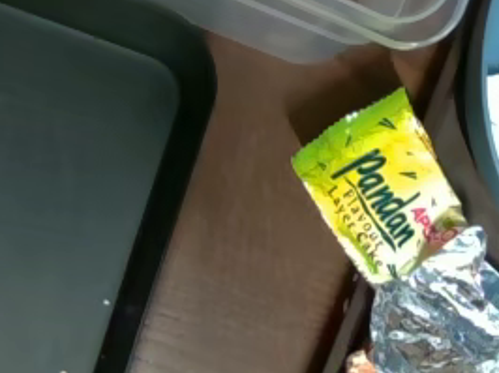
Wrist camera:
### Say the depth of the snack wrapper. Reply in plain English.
Somewhere near 24.8 cm.

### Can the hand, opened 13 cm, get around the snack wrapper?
Yep

